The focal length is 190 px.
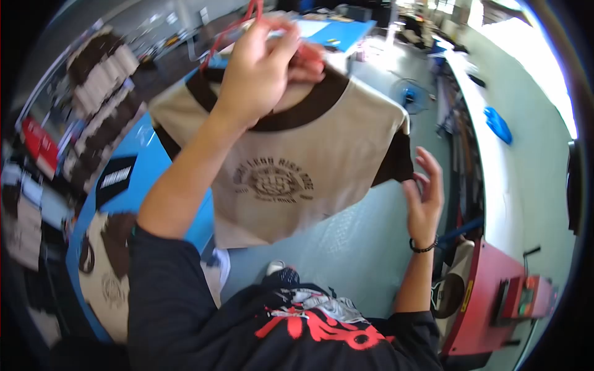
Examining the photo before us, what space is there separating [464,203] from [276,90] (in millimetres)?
1815

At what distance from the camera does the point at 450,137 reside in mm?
1630

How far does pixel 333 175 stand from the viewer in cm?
34.3

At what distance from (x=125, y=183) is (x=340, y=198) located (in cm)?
118.3

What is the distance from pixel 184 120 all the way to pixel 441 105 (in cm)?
303.0

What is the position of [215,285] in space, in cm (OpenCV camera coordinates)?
(-31.1, 40.8, 66.1)

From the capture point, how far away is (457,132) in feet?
5.115

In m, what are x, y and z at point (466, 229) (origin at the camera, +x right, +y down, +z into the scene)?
(1.503, 0.370, 1.074)

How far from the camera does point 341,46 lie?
139.5 cm

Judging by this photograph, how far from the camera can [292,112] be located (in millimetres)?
246

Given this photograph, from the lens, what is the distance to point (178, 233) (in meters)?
0.223

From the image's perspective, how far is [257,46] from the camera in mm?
138

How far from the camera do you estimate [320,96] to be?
221 millimetres

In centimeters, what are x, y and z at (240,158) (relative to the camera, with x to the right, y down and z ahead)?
(-9.2, -5.0, 33.7)

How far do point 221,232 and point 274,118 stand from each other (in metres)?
0.560

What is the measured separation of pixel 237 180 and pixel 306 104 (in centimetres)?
22.1

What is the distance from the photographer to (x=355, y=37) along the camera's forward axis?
5.302ft

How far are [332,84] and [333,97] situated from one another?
18mm
